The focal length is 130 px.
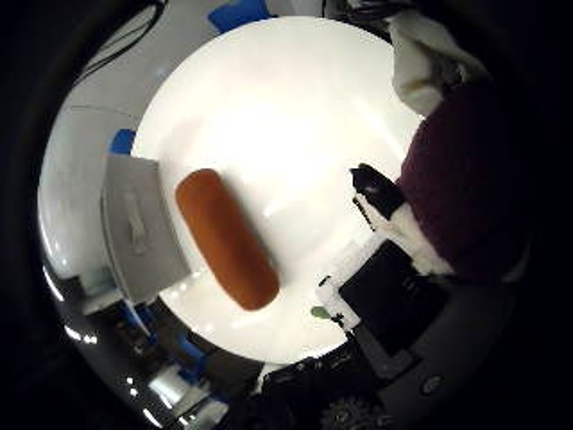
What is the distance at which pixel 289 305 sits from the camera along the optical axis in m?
0.208

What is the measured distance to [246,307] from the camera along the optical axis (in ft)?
0.473

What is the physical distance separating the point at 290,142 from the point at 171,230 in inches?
12.81

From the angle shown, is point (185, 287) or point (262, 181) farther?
point (185, 287)

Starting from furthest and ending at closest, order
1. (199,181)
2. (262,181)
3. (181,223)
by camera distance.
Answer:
(181,223) → (262,181) → (199,181)

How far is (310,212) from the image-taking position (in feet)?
0.605

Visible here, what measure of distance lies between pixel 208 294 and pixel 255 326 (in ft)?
0.429

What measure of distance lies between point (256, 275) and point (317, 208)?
0.382 feet

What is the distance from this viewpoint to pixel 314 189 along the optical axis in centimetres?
18.1

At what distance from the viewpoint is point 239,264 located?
0.478 ft

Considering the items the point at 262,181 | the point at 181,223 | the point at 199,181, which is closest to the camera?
the point at 199,181

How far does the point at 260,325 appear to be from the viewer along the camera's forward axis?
23.0 cm

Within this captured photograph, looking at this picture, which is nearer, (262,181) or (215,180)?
(215,180)

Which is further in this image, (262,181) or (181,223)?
(181,223)

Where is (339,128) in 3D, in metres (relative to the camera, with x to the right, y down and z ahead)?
(0.078, -0.119, 0.163)

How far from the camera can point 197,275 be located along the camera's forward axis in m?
0.262

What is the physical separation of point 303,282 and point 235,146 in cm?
25.1

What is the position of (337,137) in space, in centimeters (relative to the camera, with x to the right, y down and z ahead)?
(7.4, -10.5, 16.5)

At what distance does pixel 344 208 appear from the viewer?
172 mm

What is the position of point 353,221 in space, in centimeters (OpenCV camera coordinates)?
(9.4, 1.2, 17.0)

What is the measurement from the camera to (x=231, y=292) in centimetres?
14.3

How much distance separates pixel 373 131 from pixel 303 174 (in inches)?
4.77

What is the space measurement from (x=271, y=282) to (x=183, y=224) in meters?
0.240
